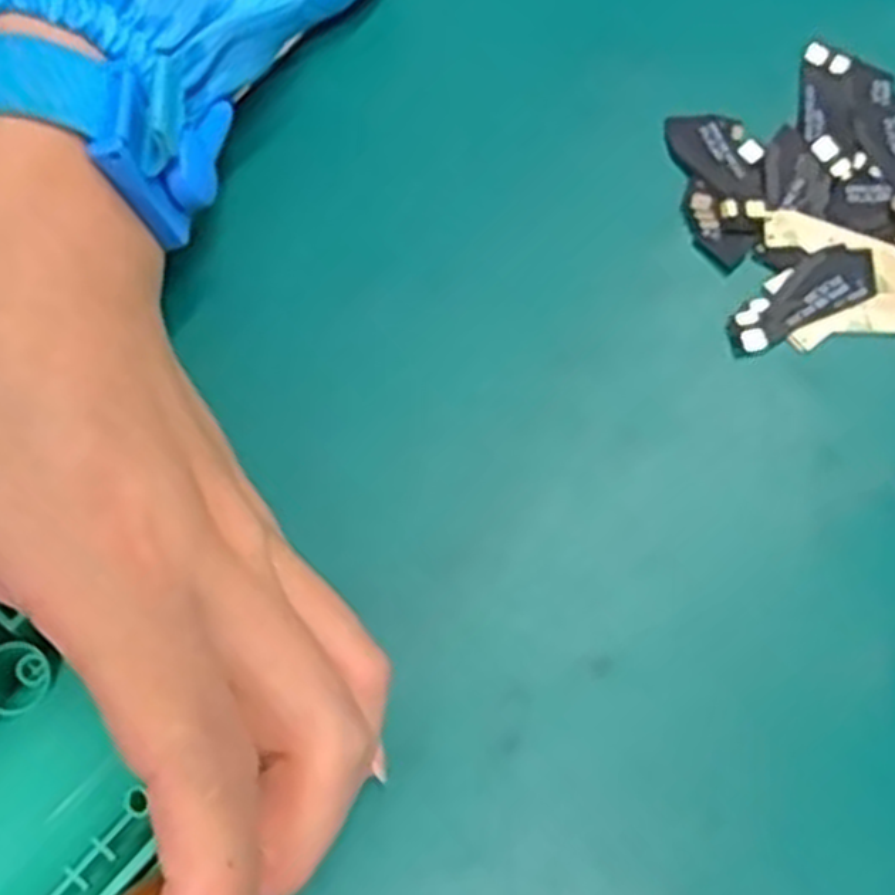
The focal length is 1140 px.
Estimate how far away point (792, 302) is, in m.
0.28
